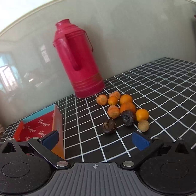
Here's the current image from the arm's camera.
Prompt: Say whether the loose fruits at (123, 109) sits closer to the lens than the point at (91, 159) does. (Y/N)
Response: N

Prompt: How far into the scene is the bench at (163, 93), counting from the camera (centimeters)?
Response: 31.2

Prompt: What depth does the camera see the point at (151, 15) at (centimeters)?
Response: 53.1

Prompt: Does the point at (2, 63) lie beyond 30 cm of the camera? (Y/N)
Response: Y

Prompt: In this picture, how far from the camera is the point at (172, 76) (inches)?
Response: 14.8

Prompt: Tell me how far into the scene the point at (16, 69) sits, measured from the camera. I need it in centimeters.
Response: 48.6

